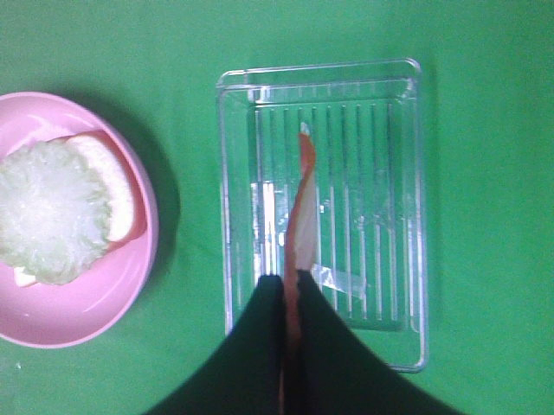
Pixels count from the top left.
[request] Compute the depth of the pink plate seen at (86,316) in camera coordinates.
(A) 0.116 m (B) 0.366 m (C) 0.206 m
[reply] B
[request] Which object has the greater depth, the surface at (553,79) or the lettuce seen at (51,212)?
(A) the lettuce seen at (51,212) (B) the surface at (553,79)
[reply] A
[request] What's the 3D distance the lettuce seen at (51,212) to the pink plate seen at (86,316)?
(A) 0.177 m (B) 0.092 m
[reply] B
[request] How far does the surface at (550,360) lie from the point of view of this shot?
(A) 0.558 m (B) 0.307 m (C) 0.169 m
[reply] B
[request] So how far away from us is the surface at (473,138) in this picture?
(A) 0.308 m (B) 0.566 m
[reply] A
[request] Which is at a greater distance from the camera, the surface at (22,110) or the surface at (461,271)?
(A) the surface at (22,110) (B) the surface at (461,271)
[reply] A
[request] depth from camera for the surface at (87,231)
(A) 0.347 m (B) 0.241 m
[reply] A
